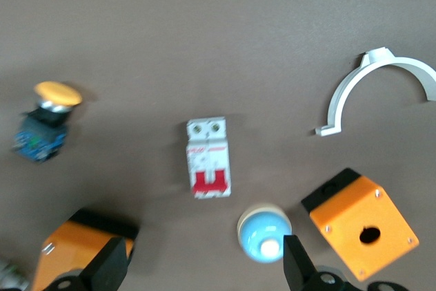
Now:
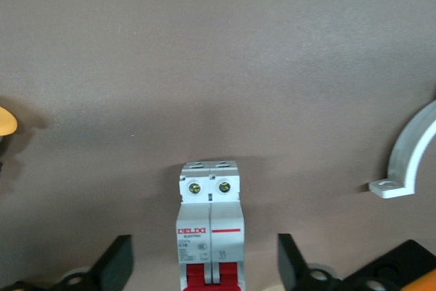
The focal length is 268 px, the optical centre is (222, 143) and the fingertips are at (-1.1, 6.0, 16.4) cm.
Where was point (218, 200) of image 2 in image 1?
[212, 135]
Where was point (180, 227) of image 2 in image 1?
[189, 148]
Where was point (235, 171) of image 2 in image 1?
[223, 118]
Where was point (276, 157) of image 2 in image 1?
[250, 114]
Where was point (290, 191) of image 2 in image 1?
[261, 137]
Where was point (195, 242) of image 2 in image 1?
[199, 156]
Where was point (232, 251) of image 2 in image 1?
[221, 161]
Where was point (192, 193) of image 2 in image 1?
[196, 131]
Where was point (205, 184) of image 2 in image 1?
[204, 126]
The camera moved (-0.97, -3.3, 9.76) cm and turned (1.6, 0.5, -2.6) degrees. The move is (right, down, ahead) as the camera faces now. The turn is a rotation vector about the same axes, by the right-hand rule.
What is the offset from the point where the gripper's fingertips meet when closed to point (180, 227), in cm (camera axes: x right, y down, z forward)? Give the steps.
In image 1: (189, 148)
Lens distortion: small
Corrected for the turn = (189, 148) rotated by (-1.6, -0.5, 2.6) degrees = (186, 154)
Shift in y = 154 - 227 = -73 px
Pixels from centre = 154 - 143 = 11 px
Depth = (focal length * move down - pixels from centre * move ahead) / shift = (268 * (-3.3) - 11 * 9.76) / (-73) = (-884.4 - 107.36) / (-73) = -991.76 / (-73) = 13.6 cm
Right of the camera = (x - centre x) * depth / focal length = (180 - 222) * 13.6 / 268 = -2.1 cm
Down from the camera = (y - centre y) * depth / focal length = (227 - 143) * 13.6 / 268 = 4.3 cm
From the fingertips = (right, down, depth) - fingertips = (-2.1, 4.3, 13.6) - (-1.1, 6.0, 16.4) = (-1.0, -1.7, -2.8) cm
Between the fingers? no
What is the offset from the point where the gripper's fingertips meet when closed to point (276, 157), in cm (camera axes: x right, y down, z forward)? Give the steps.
In image 1: (250, 114)
Lens distortion: small
Corrected for the turn = (250, 114) rotated by (-1.6, -0.5, 2.6) degrees = (249, 123)
Shift in y = 123 - 157 = -34 px
Pixels from centre = 123 - 143 = -20 px
Depth = (focal length * move down - pixels from centre * move ahead) / shift = (268 * (-3.3) - (-20) * 9.76) / (-34) = (-884.4 - (-195.2)) / (-34) = -689.2 / (-34) = 20.3 cm
Right of the camera = (x - centre x) * depth / focal length = (276 - 222) * 20.3 / 268 = 4.1 cm
Down from the camera = (y - centre y) * depth / focal length = (157 - 143) * 20.3 / 268 = 1.1 cm
From the fingertips = (right, down, depth) - fingertips = (4.1, 1.1, 20.3) - (-1.1, 6.0, 16.4) = (5.2, -4.9, 3.9) cm
Between the fingers? no
